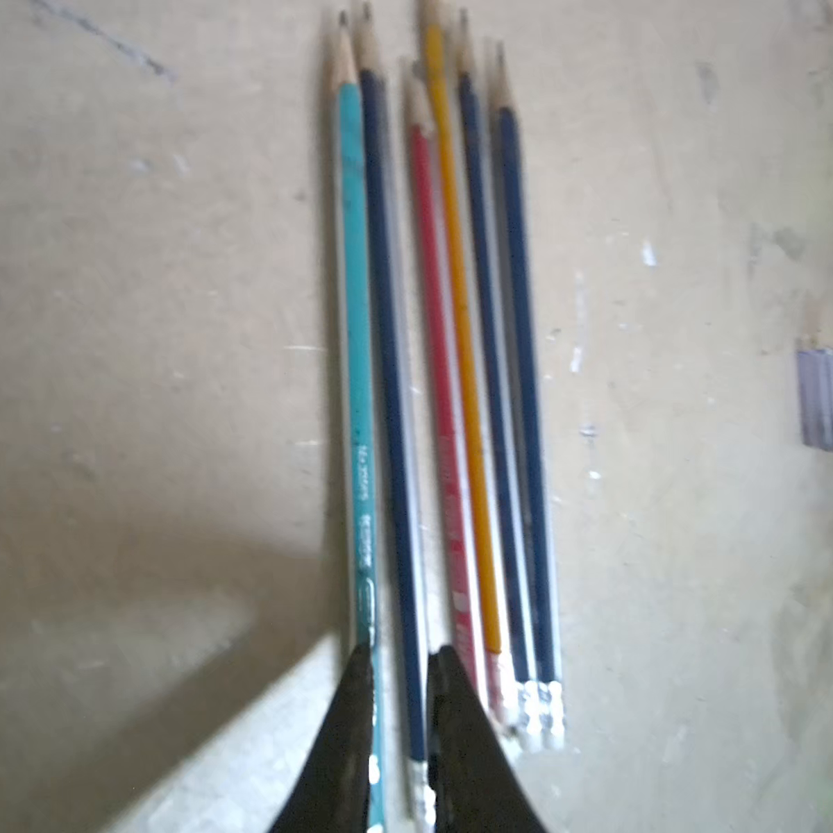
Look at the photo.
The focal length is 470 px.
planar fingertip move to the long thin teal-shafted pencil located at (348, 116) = Left 1 centimetre, up 10 centimetres.
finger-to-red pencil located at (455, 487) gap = 4 centimetres.
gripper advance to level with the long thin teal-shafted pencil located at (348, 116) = 6 centimetres.
